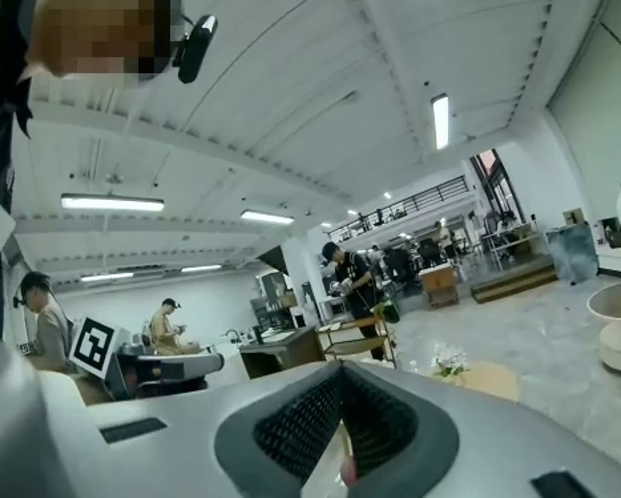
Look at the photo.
point (442, 305) vs point (208, 290) nearer: point (442, 305)
point (323, 297) distance from viewpoint (feet): 15.1
more distant: point (321, 193) or point (520, 316): point (321, 193)
